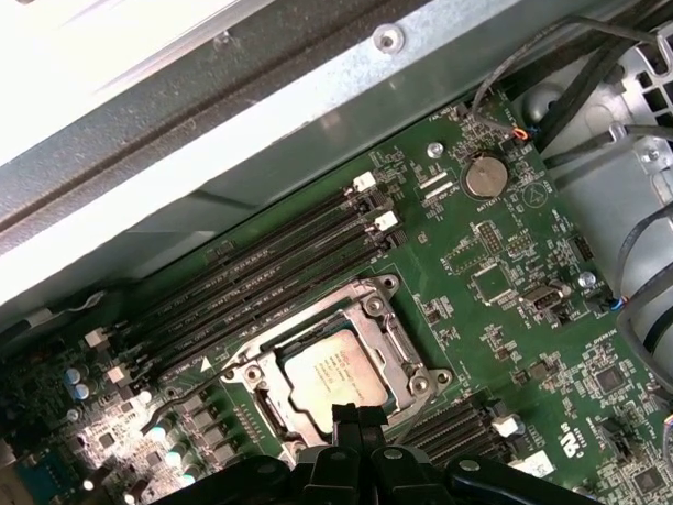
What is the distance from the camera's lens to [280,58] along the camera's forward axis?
6.7cm

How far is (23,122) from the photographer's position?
0.787 ft

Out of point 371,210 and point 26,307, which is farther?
point 371,210

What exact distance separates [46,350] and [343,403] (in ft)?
0.510

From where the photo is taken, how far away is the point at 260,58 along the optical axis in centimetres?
6.7

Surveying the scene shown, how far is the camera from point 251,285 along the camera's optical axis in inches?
8.56

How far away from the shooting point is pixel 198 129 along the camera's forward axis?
6.9 cm

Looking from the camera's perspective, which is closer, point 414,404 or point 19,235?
point 19,235

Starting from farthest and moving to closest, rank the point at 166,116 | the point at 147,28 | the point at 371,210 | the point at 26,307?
the point at 147,28, the point at 371,210, the point at 26,307, the point at 166,116

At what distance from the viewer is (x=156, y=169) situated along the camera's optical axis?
0.228ft

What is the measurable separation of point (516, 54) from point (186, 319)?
193 millimetres

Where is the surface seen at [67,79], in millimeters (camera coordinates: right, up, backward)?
(-150, 96, -238)

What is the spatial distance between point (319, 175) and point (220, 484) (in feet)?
0.478

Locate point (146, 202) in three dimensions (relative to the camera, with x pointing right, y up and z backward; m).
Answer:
(-0.031, 0.008, -0.070)

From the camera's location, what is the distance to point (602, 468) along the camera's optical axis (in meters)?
0.225

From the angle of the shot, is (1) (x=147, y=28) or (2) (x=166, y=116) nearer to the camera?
(2) (x=166, y=116)

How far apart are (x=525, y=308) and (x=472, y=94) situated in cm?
11.0

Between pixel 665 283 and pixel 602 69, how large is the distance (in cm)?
11.2

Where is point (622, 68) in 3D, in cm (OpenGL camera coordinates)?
(14.6, 9.4, -22.1)

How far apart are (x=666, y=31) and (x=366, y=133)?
0.140 metres

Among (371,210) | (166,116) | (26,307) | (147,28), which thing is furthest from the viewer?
(147,28)

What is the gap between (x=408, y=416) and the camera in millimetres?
221

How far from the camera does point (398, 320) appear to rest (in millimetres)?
215
